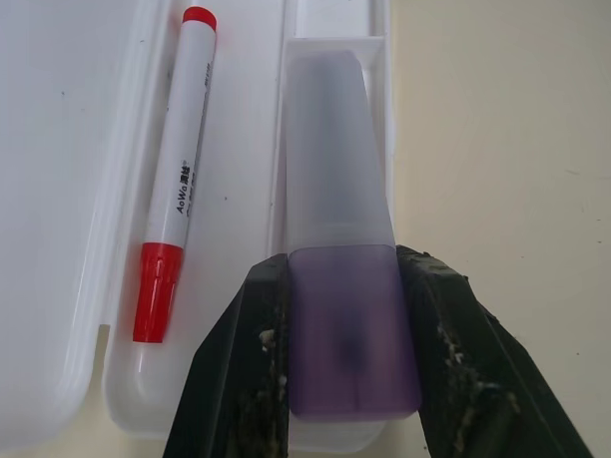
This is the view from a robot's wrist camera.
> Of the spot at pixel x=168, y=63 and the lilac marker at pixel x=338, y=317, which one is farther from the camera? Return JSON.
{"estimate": "spot at pixel x=168, y=63"}
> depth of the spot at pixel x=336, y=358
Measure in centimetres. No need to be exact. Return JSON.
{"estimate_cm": 8}
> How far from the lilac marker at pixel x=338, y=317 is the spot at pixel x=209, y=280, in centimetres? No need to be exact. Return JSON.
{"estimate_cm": 7}
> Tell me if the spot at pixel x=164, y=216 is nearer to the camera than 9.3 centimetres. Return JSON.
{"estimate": false}
